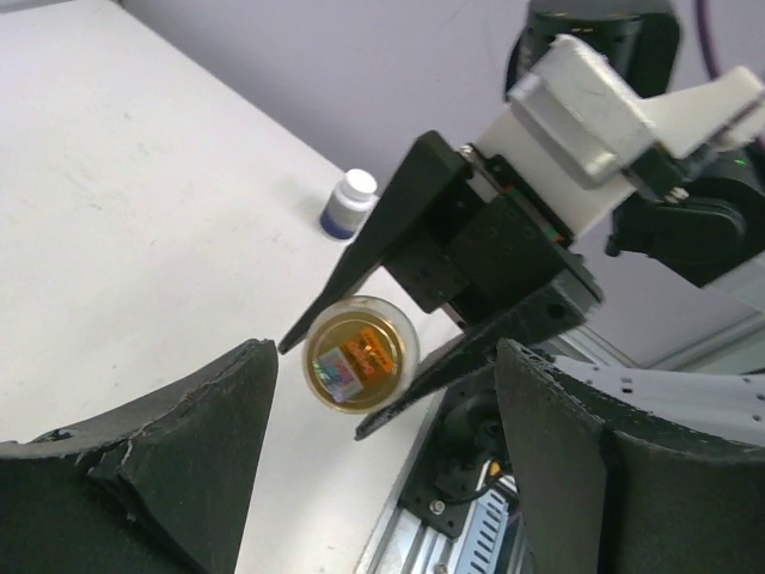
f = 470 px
my fingertips and the pill bottle at [362, 346], less than 5 cm apart? Return a boolean.
True

